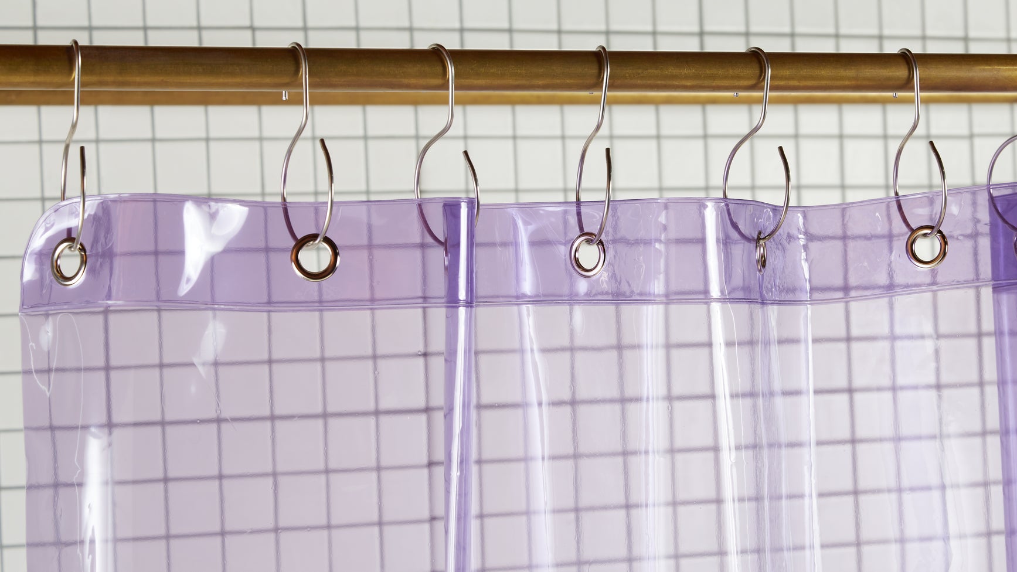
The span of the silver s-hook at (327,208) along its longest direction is 4 inches.
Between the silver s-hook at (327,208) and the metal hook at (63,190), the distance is 4 inches.
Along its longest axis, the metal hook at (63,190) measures 4 inches.
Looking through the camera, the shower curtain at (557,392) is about 26 inches away.
